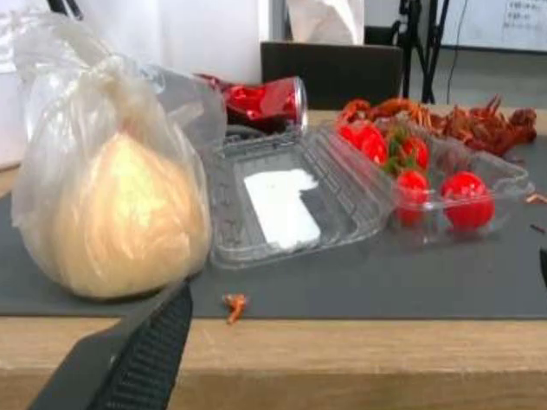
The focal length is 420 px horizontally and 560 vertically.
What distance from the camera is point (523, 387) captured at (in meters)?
0.160

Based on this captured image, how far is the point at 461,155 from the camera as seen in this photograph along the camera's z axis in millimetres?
318

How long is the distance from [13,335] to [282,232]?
0.141 meters

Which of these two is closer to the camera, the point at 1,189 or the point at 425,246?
the point at 425,246

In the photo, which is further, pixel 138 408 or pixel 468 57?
pixel 468 57

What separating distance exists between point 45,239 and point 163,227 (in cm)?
5.1

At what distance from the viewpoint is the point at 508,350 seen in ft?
0.556

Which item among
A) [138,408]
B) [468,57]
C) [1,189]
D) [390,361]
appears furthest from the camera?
[468,57]

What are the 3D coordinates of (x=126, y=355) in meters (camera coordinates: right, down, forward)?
(-0.030, 0.023, 0.089)

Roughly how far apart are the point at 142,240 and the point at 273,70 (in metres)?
0.509

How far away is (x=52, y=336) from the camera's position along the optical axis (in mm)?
199

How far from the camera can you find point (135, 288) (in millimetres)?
214

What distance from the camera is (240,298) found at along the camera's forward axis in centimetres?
20.9

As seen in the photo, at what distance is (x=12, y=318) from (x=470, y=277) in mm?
233

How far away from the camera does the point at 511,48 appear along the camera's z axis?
2.492m

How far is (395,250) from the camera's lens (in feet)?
0.827

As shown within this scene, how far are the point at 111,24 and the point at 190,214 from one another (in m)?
0.676

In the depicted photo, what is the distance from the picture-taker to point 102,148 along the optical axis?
214 millimetres

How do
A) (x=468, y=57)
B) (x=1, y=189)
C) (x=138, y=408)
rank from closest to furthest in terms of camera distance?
1. (x=138, y=408)
2. (x=1, y=189)
3. (x=468, y=57)

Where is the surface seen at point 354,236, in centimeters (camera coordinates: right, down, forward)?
(4.9, 1.4, 25.0)

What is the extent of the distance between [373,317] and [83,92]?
0.160m

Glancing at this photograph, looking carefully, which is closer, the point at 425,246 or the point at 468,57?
the point at 425,246

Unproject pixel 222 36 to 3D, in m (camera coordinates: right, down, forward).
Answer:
(-0.086, -0.217, 0.759)
